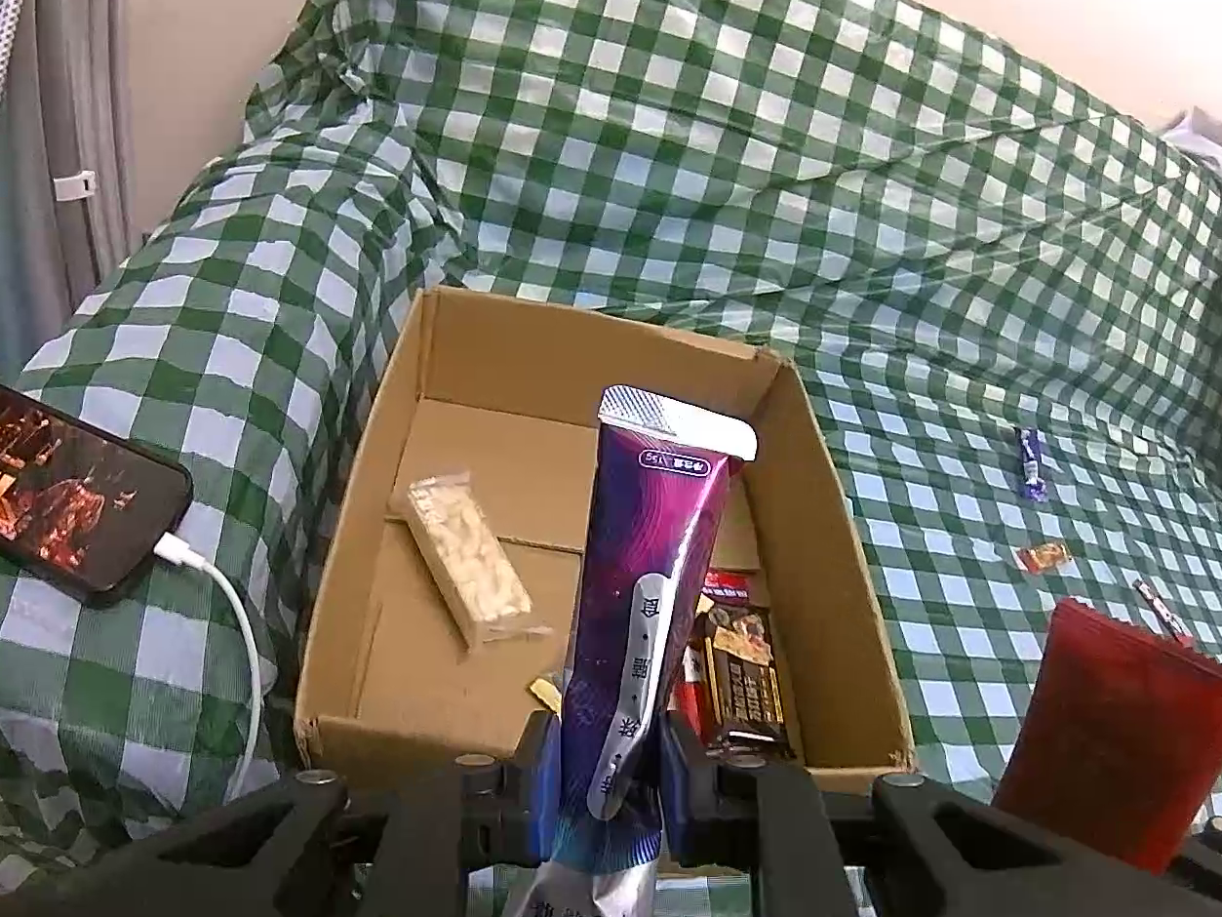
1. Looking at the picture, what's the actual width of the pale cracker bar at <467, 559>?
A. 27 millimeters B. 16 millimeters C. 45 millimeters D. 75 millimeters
C
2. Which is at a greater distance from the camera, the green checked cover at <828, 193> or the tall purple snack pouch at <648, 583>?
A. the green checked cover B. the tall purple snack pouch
A
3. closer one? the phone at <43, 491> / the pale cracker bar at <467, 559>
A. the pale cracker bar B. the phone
B
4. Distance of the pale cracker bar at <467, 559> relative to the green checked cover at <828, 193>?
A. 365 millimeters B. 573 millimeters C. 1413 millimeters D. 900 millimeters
B
